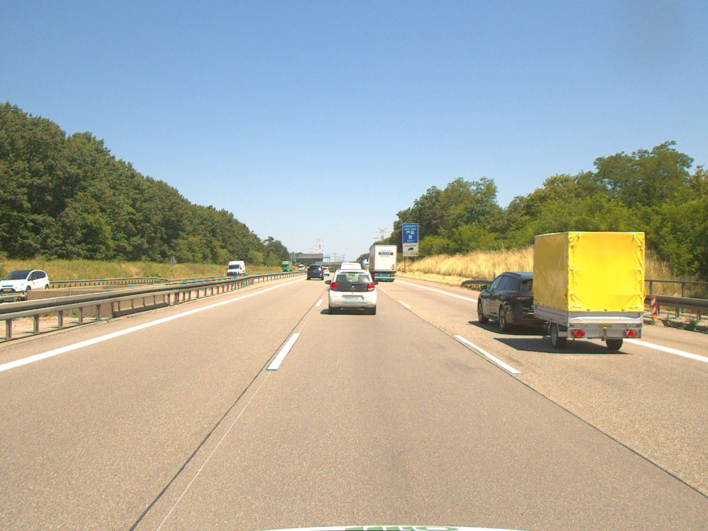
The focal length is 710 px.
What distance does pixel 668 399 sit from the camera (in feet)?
28.5

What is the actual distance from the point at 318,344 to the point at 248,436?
7.90 metres

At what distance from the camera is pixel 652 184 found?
56.8m

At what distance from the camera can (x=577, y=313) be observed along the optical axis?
42.9 feet

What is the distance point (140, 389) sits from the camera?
352 inches

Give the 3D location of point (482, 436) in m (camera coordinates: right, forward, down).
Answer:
(1.19, 6.61, 1.51)

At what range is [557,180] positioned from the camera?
7764 cm

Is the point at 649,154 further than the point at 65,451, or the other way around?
the point at 649,154

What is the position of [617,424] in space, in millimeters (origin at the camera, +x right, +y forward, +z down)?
(2689, 7263, 1546)

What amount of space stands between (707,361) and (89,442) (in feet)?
34.2

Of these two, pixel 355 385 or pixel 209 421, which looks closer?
pixel 209 421

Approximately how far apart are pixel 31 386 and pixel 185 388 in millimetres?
1968

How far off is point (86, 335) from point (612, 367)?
10.9m

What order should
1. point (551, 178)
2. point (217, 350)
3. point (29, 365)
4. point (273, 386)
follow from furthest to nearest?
point (551, 178) > point (217, 350) > point (29, 365) > point (273, 386)

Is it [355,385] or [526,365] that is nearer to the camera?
[355,385]

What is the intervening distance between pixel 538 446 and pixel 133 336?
11316 mm

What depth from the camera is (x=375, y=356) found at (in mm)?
12521

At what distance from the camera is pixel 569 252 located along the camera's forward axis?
1362cm

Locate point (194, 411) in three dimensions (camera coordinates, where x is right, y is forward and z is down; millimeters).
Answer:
(-1703, 7679, 1490)

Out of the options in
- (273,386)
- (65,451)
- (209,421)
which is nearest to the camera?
(65,451)

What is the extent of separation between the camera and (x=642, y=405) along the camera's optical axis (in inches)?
329

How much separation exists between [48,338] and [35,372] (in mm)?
5082

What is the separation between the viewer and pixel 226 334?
1628 cm
